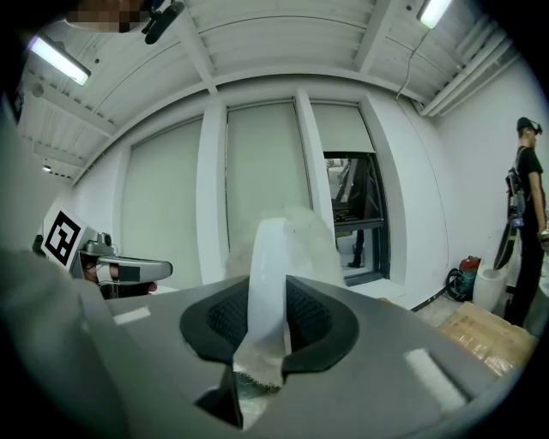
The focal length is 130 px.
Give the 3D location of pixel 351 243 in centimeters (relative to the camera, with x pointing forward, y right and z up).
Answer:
(135.5, 88.2, -31.1)

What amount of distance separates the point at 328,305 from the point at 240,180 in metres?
1.253

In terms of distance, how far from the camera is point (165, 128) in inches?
50.39

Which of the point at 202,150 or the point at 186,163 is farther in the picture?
the point at 186,163

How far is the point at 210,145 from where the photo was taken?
108.1cm

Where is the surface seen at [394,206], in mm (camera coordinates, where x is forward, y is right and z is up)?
(1035, 1205, 101)

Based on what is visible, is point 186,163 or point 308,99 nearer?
point 308,99

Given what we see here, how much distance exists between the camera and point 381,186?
3.853 ft

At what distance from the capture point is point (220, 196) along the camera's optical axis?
1.086 m

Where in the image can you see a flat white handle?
[267, 287]

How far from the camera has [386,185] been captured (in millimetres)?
1106

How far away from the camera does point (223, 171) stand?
1.170 meters

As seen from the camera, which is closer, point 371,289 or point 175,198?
point 371,289

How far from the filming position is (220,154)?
1116 millimetres

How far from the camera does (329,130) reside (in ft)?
3.963

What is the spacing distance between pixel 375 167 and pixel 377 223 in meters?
0.633

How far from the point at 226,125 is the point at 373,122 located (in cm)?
168.1

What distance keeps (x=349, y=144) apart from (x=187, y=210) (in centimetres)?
184.9
